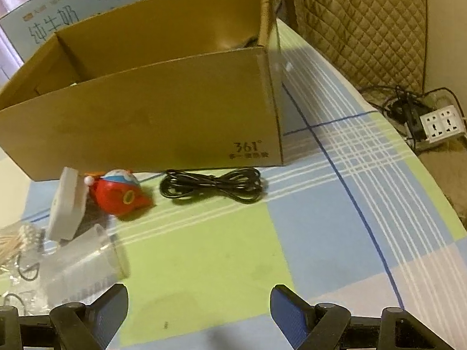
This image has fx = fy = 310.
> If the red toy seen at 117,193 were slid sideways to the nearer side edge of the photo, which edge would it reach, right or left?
Left
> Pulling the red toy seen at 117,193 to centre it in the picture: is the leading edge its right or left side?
Right
